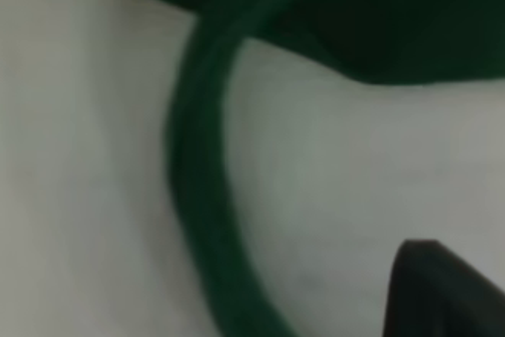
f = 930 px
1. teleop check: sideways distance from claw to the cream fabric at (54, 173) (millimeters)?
left by 25 millimeters
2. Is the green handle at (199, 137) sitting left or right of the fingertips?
right
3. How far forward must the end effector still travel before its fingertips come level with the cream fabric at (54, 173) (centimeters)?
around 12 centimeters
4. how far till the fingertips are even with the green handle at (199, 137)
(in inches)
around 5 inches
